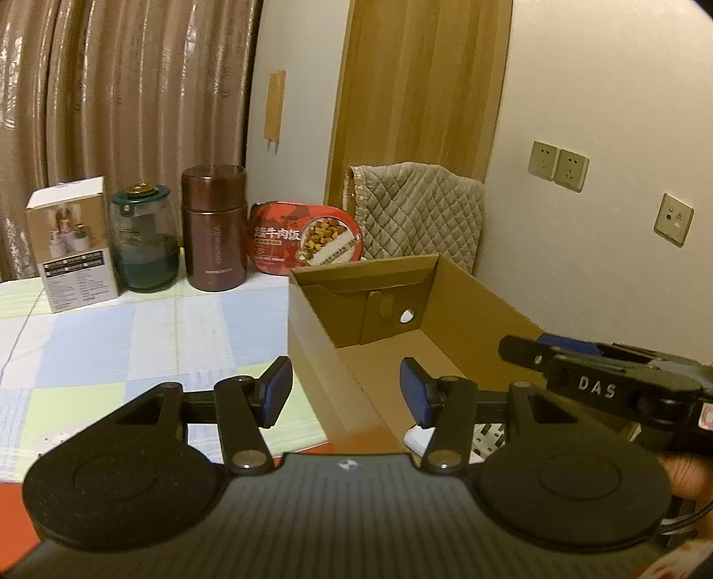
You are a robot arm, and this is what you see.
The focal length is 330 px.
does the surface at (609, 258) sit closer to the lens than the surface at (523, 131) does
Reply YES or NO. YES
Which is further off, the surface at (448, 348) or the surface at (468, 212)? The surface at (468, 212) is the more distant one.
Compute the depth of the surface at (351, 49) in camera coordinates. 54.0 centimetres from the camera.
